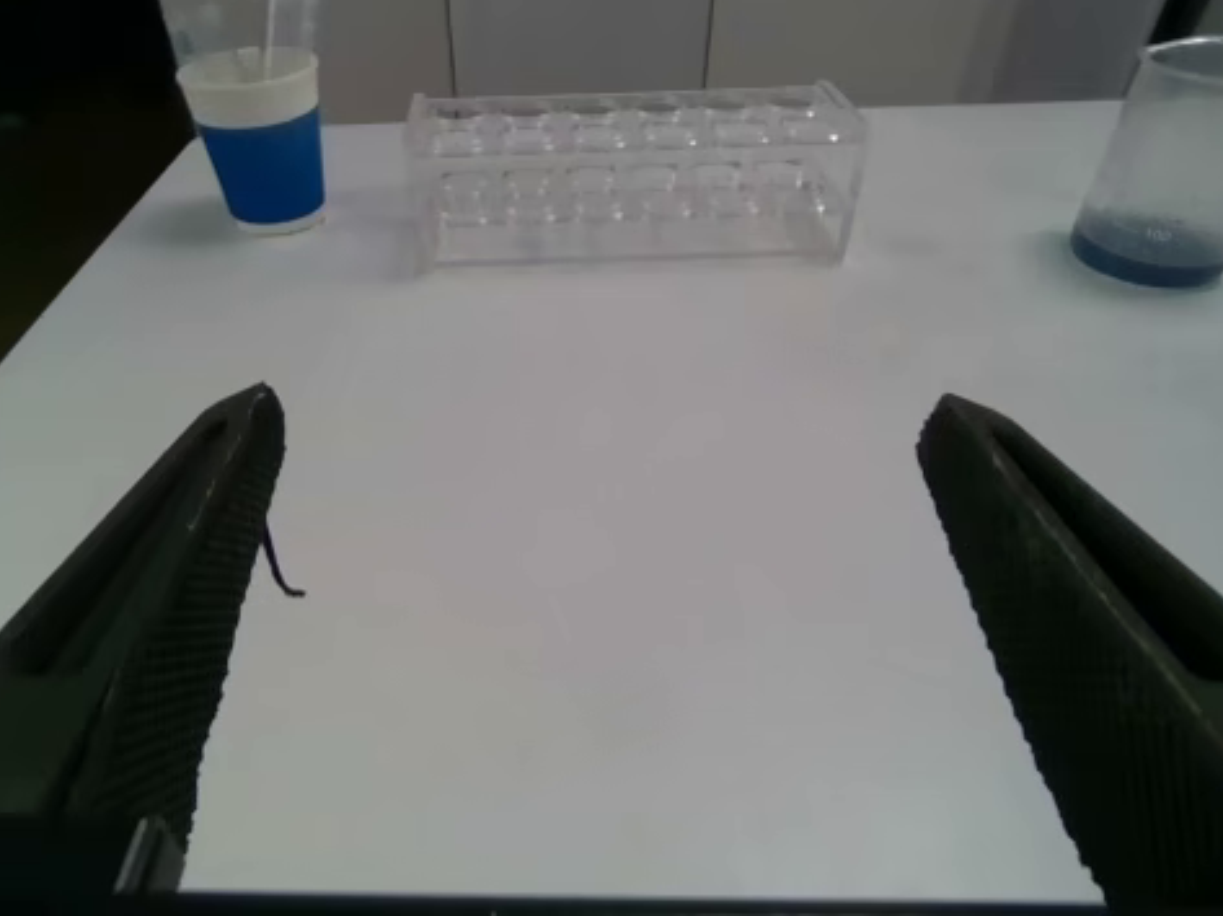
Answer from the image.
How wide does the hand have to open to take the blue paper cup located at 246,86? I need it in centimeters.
6.5 centimeters
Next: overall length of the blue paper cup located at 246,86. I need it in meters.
0.098 meters
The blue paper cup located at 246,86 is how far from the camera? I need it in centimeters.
44.4 centimeters
